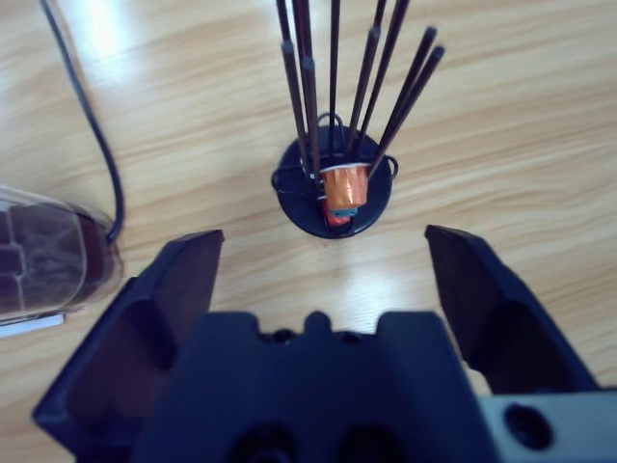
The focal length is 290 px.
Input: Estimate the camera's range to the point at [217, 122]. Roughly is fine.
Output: 285 millimetres
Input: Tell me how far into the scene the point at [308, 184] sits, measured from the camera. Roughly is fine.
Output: 270 millimetres
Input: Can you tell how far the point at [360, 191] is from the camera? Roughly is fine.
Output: 181 millimetres
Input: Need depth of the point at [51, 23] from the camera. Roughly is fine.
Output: 291 millimetres
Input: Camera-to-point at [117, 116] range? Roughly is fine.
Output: 287 millimetres
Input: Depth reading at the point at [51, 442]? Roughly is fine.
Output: 264 millimetres
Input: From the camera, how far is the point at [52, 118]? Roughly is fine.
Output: 288 millimetres
